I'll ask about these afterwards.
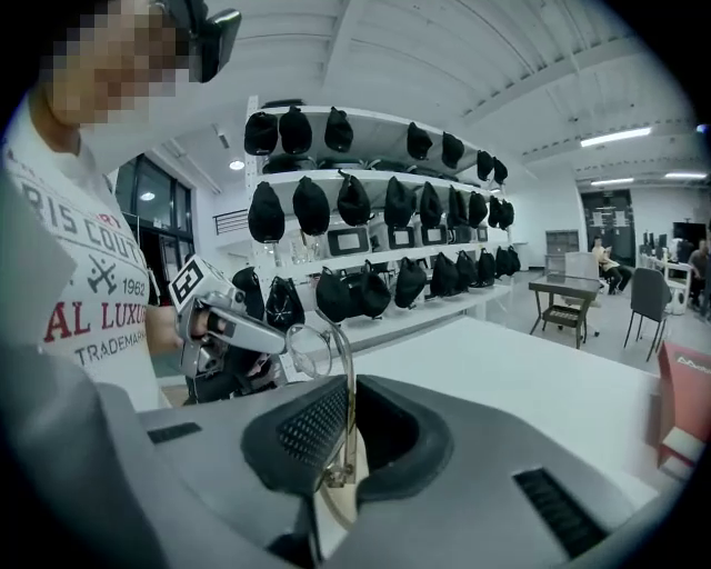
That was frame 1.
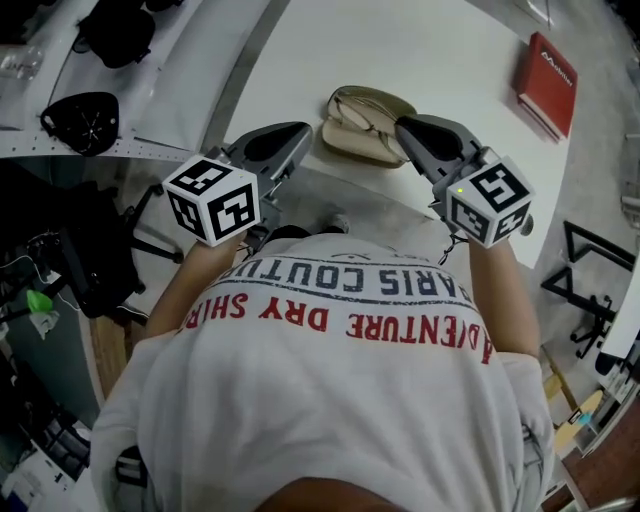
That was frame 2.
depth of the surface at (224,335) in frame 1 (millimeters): 168
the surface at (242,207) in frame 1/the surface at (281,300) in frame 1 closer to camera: surface at (281,300) in frame 1
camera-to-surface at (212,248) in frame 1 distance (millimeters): 4165
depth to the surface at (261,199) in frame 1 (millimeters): 521
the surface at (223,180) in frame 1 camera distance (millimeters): 3674
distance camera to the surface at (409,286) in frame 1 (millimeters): 780
